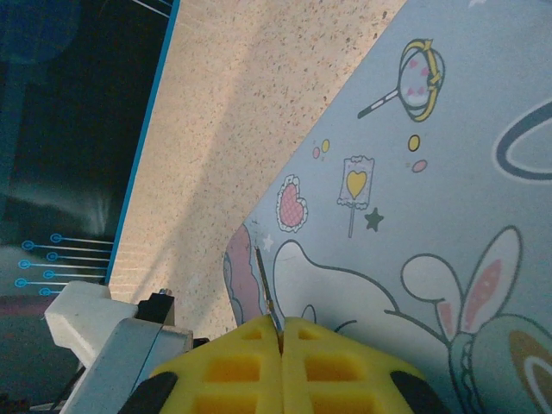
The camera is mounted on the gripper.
The z-distance from the camera to the point at x=185, y=252 is 36 cm.
Seen from the camera, the point at x=288, y=324 lies at a depth of 8 cm.
A string stretched from the point at x=10, y=241 to the point at x=0, y=95 would measure 24 cm.
Along the optical axis, the point at x=94, y=210 lies beyond the point at x=202, y=103 by 24 cm.
Checking the point at x=10, y=241 against the point at x=99, y=333, the one with less depth is the point at x=99, y=333.
